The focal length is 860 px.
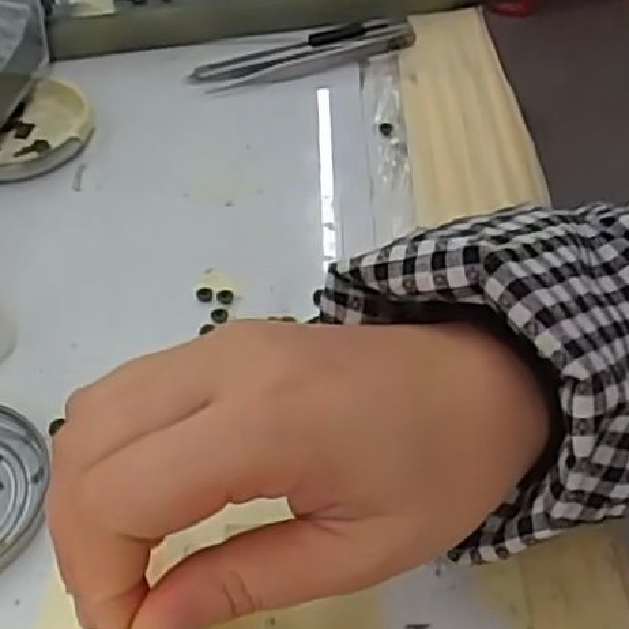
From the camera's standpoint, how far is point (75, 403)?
215mm

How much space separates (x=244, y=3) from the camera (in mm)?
510

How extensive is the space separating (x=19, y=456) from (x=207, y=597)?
5.89 inches

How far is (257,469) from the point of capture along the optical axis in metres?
0.182

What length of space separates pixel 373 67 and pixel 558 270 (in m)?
0.303

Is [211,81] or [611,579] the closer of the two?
[611,579]

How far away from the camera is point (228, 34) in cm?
52.5

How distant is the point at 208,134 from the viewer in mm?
457

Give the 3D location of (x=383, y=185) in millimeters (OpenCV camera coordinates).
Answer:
(34, -61, 427)

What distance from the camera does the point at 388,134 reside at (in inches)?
17.93

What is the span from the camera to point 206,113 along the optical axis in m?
0.473

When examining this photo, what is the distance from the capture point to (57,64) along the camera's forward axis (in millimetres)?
504

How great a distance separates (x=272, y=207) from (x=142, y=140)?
88 mm

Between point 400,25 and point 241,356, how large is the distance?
376mm

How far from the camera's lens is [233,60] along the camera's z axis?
1.656 ft

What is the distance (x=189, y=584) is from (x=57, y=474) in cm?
3.9

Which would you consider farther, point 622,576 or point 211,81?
point 211,81

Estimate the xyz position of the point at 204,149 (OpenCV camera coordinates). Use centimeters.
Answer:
(-5.5, -8.2, 44.5)

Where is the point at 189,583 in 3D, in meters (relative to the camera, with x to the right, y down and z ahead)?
(-0.029, 0.062, 0.193)

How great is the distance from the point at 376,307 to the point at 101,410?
0.291 feet
